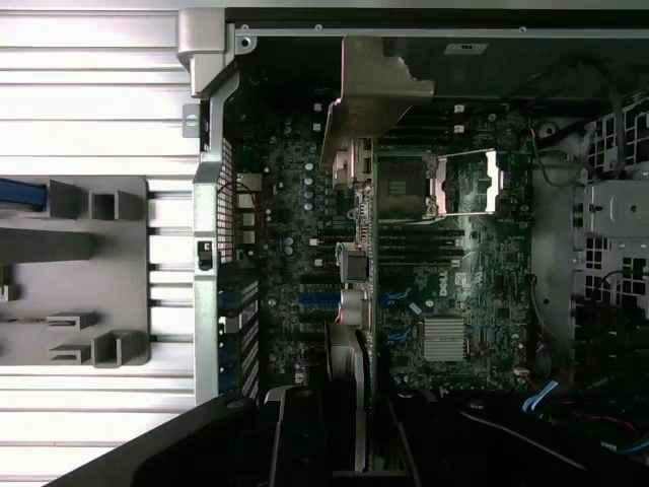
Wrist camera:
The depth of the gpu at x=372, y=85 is 4 inches.
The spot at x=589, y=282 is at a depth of 16 inches.
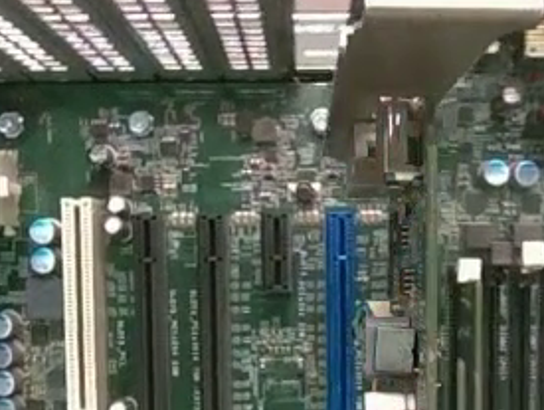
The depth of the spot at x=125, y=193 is 10 inches.
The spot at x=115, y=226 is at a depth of 10 inches.
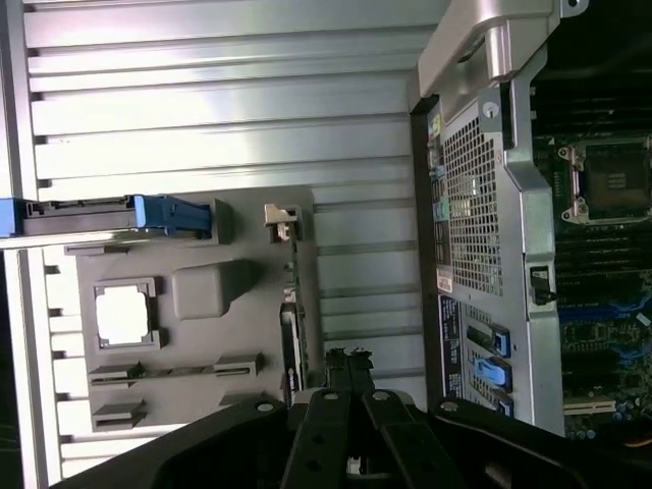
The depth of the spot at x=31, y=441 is 15 inches.
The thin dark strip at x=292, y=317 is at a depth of 11 inches.
